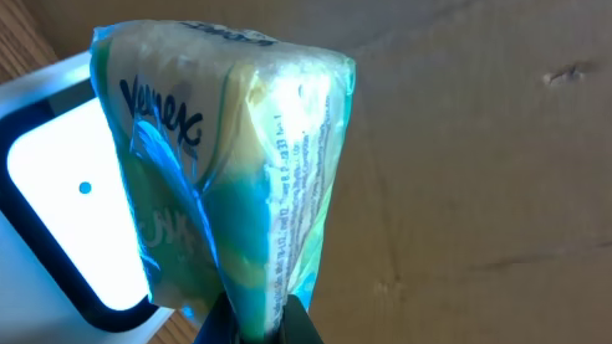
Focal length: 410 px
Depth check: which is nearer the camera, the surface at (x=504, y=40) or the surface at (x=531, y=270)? the surface at (x=504, y=40)
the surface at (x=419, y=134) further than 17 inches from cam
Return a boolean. false
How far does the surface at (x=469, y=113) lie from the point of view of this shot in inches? 7.8 inches
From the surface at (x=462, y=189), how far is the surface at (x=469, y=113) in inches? 1.6 inches
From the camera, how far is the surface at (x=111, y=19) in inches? 8.0 inches
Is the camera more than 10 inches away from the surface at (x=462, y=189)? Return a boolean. false
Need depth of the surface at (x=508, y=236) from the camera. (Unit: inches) 8.9 inches
